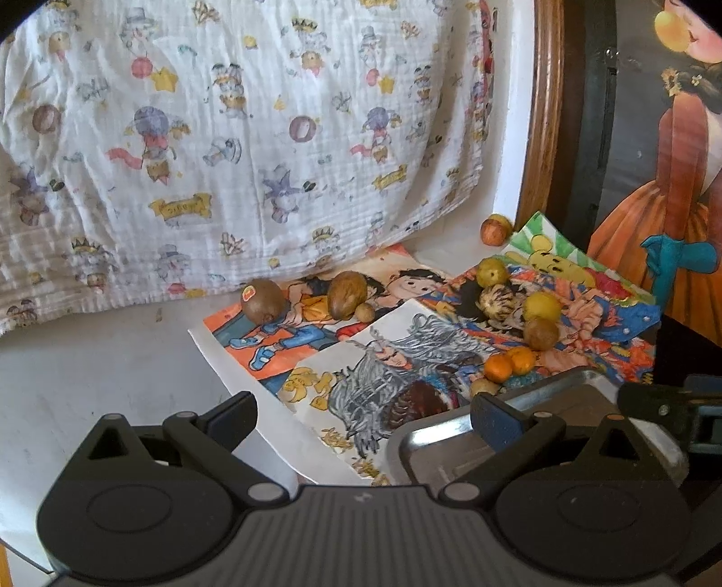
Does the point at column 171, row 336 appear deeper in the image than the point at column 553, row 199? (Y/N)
N
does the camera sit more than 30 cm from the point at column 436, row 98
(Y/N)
Y
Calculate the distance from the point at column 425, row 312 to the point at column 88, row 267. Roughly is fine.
Roughly 44 cm.
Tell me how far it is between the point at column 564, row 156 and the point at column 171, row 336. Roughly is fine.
Estimated: 98 cm.
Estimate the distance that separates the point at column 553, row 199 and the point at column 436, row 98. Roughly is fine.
49 cm
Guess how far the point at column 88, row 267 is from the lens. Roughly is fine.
That's 28 cm.
